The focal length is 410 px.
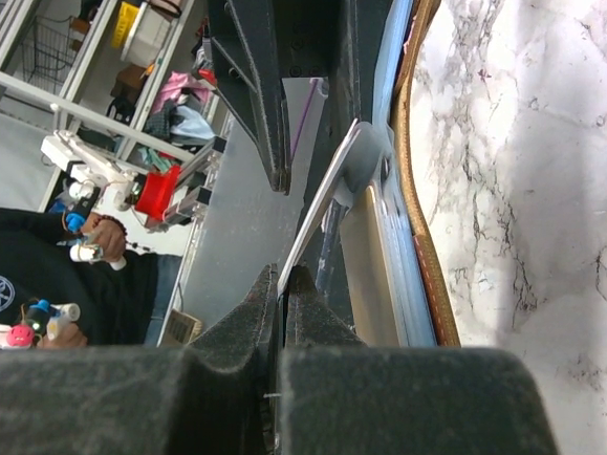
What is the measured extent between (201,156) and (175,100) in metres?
1.32

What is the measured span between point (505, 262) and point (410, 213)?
0.15 meters

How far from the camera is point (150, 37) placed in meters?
2.07

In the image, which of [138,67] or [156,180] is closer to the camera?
[156,180]

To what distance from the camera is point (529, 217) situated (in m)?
0.23

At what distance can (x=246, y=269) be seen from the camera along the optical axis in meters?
0.54

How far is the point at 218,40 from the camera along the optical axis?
0.584 ft

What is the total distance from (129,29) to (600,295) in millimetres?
2365

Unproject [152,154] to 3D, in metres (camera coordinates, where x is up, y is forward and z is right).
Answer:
(0.383, 2.157, -0.794)

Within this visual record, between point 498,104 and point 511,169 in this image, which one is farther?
point 498,104

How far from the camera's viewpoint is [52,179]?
2343mm

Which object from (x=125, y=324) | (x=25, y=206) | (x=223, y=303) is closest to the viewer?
(x=223, y=303)

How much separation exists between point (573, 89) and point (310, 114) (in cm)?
34.2

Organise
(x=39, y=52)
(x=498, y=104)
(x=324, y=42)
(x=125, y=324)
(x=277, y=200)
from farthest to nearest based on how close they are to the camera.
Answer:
(x=39, y=52) → (x=125, y=324) → (x=277, y=200) → (x=498, y=104) → (x=324, y=42)

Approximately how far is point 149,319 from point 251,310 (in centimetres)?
106.9

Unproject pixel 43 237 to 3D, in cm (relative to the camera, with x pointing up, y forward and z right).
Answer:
(-2.6, 108.1, -68.7)

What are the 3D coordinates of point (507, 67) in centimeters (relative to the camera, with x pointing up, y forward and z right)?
(10.9, 27.5, 13.9)

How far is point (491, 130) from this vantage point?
0.27 m

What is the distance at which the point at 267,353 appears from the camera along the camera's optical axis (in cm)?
7.7

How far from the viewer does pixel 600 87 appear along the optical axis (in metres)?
0.22

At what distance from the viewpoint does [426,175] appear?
311 millimetres

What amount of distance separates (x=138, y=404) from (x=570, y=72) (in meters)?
0.28

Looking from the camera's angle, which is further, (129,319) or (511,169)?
(129,319)
